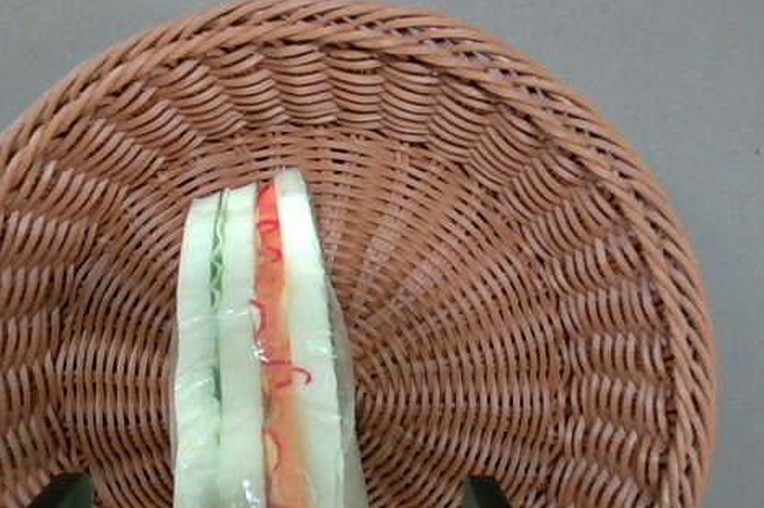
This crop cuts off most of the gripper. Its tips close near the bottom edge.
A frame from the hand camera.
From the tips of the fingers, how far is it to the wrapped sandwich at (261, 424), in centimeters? around 2 centimeters
